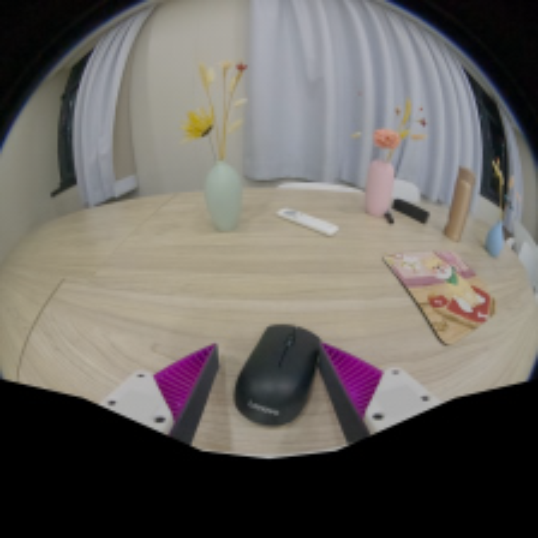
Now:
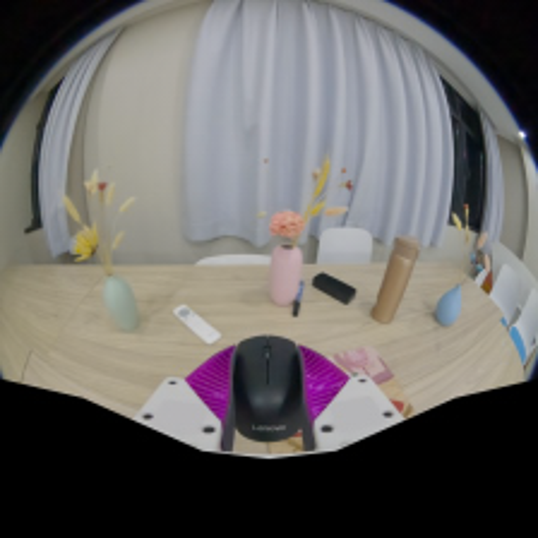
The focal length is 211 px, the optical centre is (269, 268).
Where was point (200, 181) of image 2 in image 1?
[267, 123]
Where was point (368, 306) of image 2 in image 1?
[440, 228]
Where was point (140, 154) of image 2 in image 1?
[199, 100]
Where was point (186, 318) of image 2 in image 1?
[294, 216]
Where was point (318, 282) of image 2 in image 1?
[397, 205]
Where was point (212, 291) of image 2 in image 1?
[308, 203]
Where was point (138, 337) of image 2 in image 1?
[241, 234]
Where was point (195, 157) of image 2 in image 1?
[263, 101]
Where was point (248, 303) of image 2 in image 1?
[347, 212]
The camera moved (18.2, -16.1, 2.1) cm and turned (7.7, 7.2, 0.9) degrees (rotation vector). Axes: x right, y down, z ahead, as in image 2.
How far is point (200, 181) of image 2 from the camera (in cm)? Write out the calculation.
In image 1: (267, 123)
Lens distortion: too large to triangulate
Depth ~ 83.9 cm
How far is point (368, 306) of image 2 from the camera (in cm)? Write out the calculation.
In image 1: (440, 228)
Lens distortion: too large to triangulate
Depth ~ 51.8 cm
